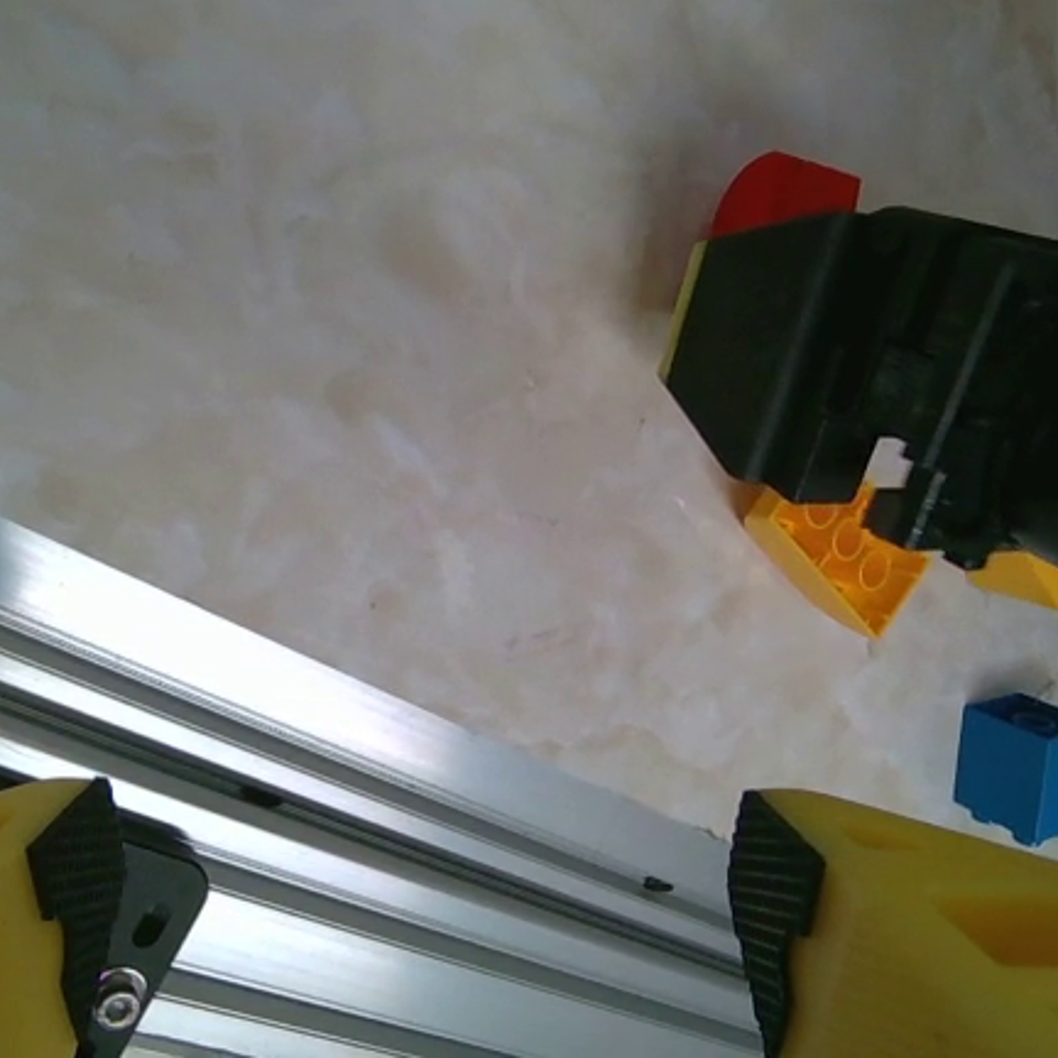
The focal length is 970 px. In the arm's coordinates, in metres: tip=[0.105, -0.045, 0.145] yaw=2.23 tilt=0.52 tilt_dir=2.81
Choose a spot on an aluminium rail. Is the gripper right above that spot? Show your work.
Aluminium rail: pixel (143, 618)
Where the gripper would land: (159, 531)
Error right in the image ≈ -0.004 m
Error up in the image ≈ -0.023 m
Image right, in the arm's axes = (cos(yaw), sin(yaw)) = (cos(2.23), sin(2.23)) = (-0.612, 0.790)
Image up, in the arm's axes = (-sin(yaw), cos(yaw)) = (-0.790, -0.612)
Move = error right × image right + error up × image up = -0.004 × (-0.612, 0.790) + (-0.023) × (-0.790, -0.612) = (0.021, 0.011) m
Target = tip + move = (0.105, -0.045) + (0.021, 0.011) = (0.126, -0.034) m
Length of the move = √(0.021² + 0.011²) = 0.024 m
Lined up (within 0.02 m)? 0.024 ≥ 0.02, so no
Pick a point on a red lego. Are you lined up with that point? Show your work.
Red lego: pixel (784, 194)
Where the gripper would land: (159, 531)
Error right in the image ≈ 0.155 m
Error up in the image ≈ 0.078 m
Image right, in the arm's axes = (cos(yaw), sin(yaw)) = (cos(2.23), sin(2.23)) = (-0.612, 0.790)
Image up, in the arm's axes = (-sin(yaw), cos(yaw)) = (-0.790, -0.612)
Move = error right × image right + error up × image up = 0.155 × (-0.612, 0.790) + 0.078 × (-0.790, -0.612) = (-0.156, 0.075) m
Target = tip + move = (0.105, -0.045) + (-0.156, 0.075) = (-0.051, 0.030) m
Length of the move = √((-0.156)² + 0.075²) = 0.173 m
Lined up (within 0.02 m)? 0.173 ≥ 0.02, so no
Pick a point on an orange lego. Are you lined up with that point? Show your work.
Orange lego: pixel (843, 554)
Where the gripper would land: (159, 531)
Error right in the image ≈ 0.192 m
Error up in the image ≈ -0.021 m
Image right, in the arm's axes = (cos(yaw), sin(yaw)) = (cos(2.23), sin(2.23)) = (-0.612, 0.790)
Image up, in the arm's axes = (-sin(yaw), cos(yaw)) = (-0.790, -0.612)
Move = error right × image right + error up × image up = 0.192 × (-0.612, 0.790) + (-0.021) × (-0.790, -0.612) = (-0.101, 0.165) m
Target = tip + move = (0.105, -0.045) + (-0.101, 0.165) = (0.004, 0.120) m
Length of the move = √((-0.101)² + 0.165²) = 0.193 m
Lined up (within 0.02 m)? 0.193 ≥ 0.02, so no
